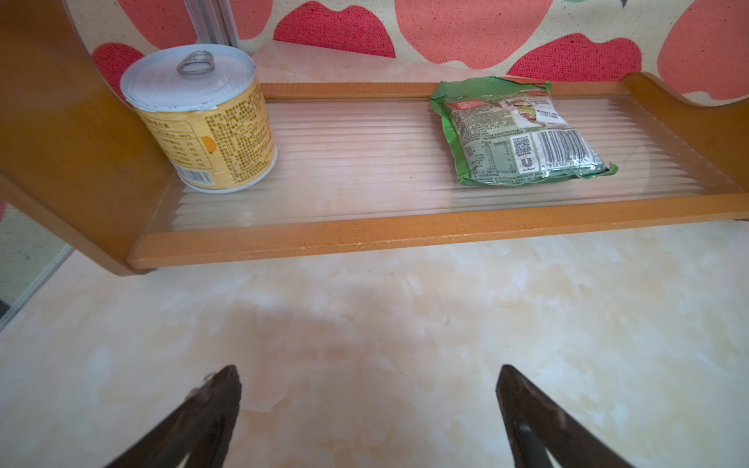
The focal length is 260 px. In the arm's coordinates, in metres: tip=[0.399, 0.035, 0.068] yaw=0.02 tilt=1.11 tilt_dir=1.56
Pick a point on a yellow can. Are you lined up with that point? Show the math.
Yellow can: at (203, 121)
Going straight down, the gripper lands at: (364, 397)
Gap right in the picture ≈ -0.099 m
Gap up in the picture ≈ 0.124 m
Picture right, in the arm's axes = (cos(yaw), sin(yaw)) = (cos(0.02), sin(0.02)) = (1.000, 0.020)
Picture up, in the arm's axes = (-sin(yaw), cos(yaw)) = (-0.020, 1.000)
Move = gap right × picture right + gap up × picture up = -0.099 × (1.000, 0.020) + 0.124 × (-0.020, 1.000) = (-0.101, 0.122) m
Goal = tip + move = (0.399, 0.035) + (-0.101, 0.122) = (0.298, 0.157) m
Length of the move = √((-0.101)² + 0.122²) = 0.158 m
Lined up (within 0.02 m)? 0.158 ≥ 0.02, so no
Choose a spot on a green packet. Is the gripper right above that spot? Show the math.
Green packet: at (519, 129)
Going straight down, the gripper lands at: (364, 397)
Gap right in the picture ≈ 0.119 m
Gap up in the picture ≈ 0.164 m
Picture right, in the arm's axes = (cos(yaw), sin(yaw)) = (cos(0.02), sin(0.02)) = (1.000, 0.020)
Picture up, in the arm's axes = (-sin(yaw), cos(yaw)) = (-0.020, 1.000)
Move = gap right × picture right + gap up × picture up = 0.119 × (1.000, 0.020) + 0.164 × (-0.020, 1.000) = (0.116, 0.166) m
Goal = tip + move = (0.399, 0.035) + (0.116, 0.166) = (0.515, 0.201) m
Length of the move = √(0.116² + 0.166²) = 0.203 m
Lined up (within 0.02 m)? 0.203 ≥ 0.02, so no
